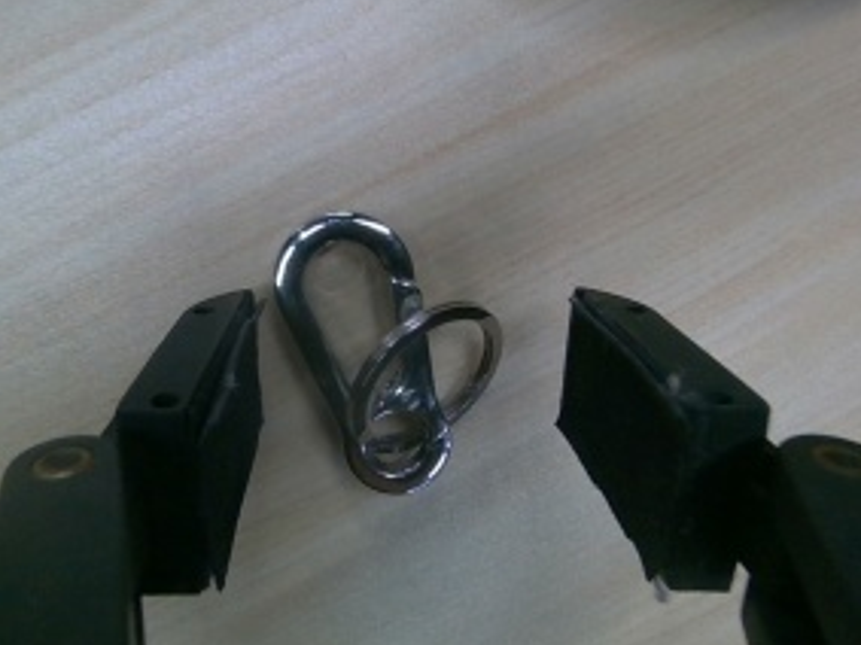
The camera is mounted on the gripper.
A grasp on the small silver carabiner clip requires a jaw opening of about thirty-one millimetres.
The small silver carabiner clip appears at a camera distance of one hundred sixteen millimetres.
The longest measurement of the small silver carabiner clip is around forty-six millimetres.
